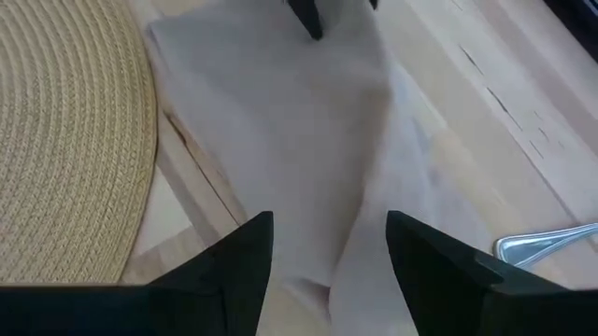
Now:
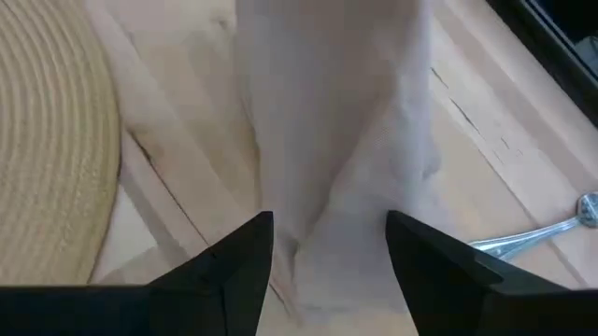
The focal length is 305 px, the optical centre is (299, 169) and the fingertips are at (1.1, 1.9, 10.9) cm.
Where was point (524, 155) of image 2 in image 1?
[565, 147]
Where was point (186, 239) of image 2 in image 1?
[219, 221]
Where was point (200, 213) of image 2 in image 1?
[232, 195]
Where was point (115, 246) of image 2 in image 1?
[152, 225]
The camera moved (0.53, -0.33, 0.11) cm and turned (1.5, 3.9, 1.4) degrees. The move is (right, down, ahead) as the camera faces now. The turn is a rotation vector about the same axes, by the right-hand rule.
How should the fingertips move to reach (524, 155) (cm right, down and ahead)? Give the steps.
In image 1: (565, 147)
Lens distortion: small
With the camera's turn undone = (565, 147) rotated by (-1.5, -3.9, -1.4) degrees = (530, 150)
Parallax in x = 530 - 524 = 6 px, too small to triangulate
Depth ~ 24.2 cm
Right of the camera ~ 18.1 cm
Down from the camera ~ -1.1 cm
Offset = (right, down, depth) - fingertips = (18.1, -1.1, 24.2) - (1.1, 1.9, 10.9) = (17.0, -3.0, 13.3) cm
Between the fingers? no
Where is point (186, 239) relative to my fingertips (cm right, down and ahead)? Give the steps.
In image 1: (219, 221)
Lens distortion: small, but there's too little parallax to triangulate reliably
Depth ~ 15.5 cm
Right of the camera = (x - centre x) * depth / focal length = (186 - 299) * 15.5 / 305 = -5.7 cm
Down from the camera = (y - centre y) * depth / focal length = (239 - 169) * 15.5 / 305 = 3.6 cm
Offset = (right, down, depth) - fingertips = (-5.7, 3.6, 15.5) - (1.1, 1.9, 10.9) = (-6.8, 1.7, 4.6) cm
Between the fingers? no
